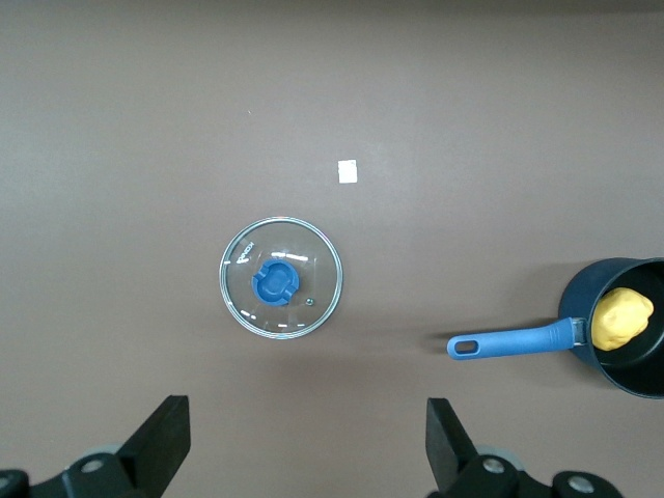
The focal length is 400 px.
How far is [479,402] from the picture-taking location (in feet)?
1.861

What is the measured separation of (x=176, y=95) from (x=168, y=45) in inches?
2.77

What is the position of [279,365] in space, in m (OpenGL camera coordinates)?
(-0.079, -0.160, -0.574)

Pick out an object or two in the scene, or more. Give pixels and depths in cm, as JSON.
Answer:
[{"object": "lid", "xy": [306, 301], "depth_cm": 56.6}, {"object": "pot", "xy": [633, 367], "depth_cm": 53.5}, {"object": "potato", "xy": [621, 319], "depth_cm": 50.5}]

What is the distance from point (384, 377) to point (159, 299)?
340 millimetres

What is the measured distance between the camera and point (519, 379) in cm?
56.4

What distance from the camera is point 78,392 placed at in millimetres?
585

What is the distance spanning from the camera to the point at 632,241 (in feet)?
1.803

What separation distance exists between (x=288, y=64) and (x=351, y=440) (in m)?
0.536

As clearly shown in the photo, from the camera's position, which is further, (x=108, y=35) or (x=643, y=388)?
(x=108, y=35)

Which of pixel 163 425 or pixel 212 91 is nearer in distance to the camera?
pixel 163 425

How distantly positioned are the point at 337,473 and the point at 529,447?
277 millimetres

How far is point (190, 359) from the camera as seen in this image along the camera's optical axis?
0.577m

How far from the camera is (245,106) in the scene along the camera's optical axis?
21.83 inches

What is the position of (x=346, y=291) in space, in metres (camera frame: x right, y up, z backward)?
(0.015, -0.053, -0.565)

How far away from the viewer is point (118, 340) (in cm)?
57.8

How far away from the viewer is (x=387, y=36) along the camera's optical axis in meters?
0.544

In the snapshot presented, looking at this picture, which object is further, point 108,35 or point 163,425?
point 108,35
